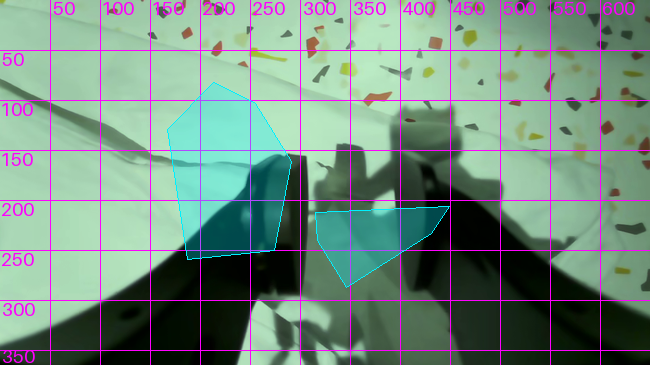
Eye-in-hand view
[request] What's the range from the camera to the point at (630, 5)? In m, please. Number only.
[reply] 0.212
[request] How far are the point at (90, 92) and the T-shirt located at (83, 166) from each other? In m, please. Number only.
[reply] 0.056
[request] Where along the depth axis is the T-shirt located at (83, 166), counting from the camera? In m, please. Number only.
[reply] 0.251
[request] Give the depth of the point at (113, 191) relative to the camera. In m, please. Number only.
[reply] 0.246
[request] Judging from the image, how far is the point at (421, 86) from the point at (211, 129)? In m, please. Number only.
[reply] 0.153
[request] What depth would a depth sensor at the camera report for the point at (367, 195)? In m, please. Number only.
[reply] 0.227
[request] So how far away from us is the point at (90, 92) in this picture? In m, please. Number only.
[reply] 0.255
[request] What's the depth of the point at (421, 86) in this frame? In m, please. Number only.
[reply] 0.228
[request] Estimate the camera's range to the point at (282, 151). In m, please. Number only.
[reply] 0.230
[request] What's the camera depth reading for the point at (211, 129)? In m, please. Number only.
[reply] 0.240
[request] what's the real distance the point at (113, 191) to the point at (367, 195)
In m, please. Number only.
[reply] 0.182
